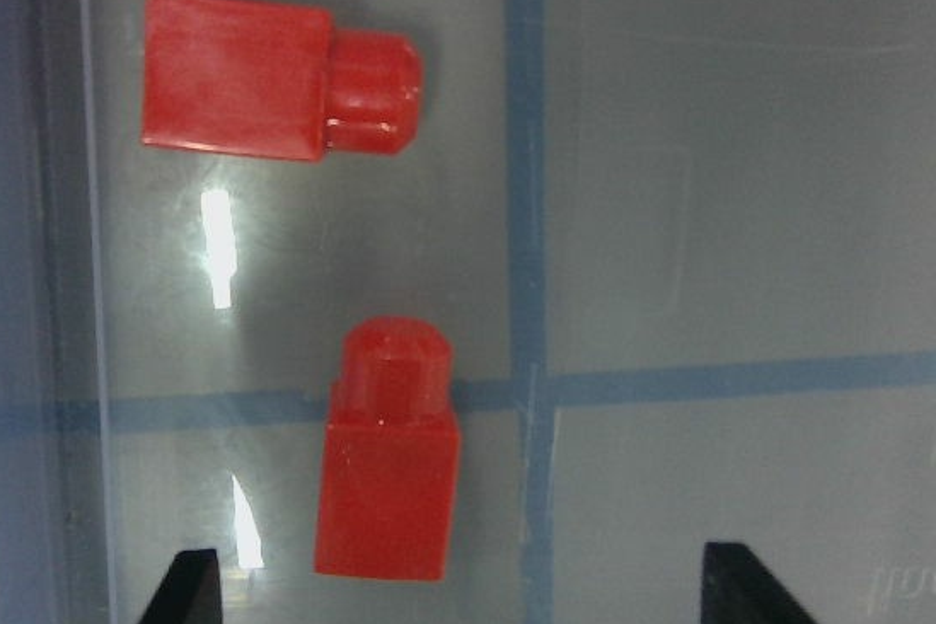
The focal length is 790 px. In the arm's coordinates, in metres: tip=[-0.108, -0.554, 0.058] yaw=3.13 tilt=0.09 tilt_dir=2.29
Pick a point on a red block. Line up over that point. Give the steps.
Red block: pixel (392, 430)
Going straight down, the gripper lands at: (443, 510)
Error right in the picture ≈ -0.011 m
Error up in the picture ≈ 0.019 m
Picture right, in the arm's axes = (cos(yaw), sin(yaw)) = (cos(3.13), sin(3.13)) = (-1.000, 0.012)
Picture up, in the arm's axes = (-sin(yaw), cos(yaw)) = (-0.012, -1.000)
Move = error right × picture right + error up × picture up = -0.011 × (-1.000, 0.012) + 0.019 × (-0.012, -1.000) = (0.011, -0.019) m
Target = tip + move = (-0.108, -0.554) + (0.011, -0.019) = (-0.097, -0.573) m
Distance to move = √(0.011² + (-0.019)²) = 0.022 m
Lined up before moving (within 0.02 m)? 0.022 ≥ 0.02, so no
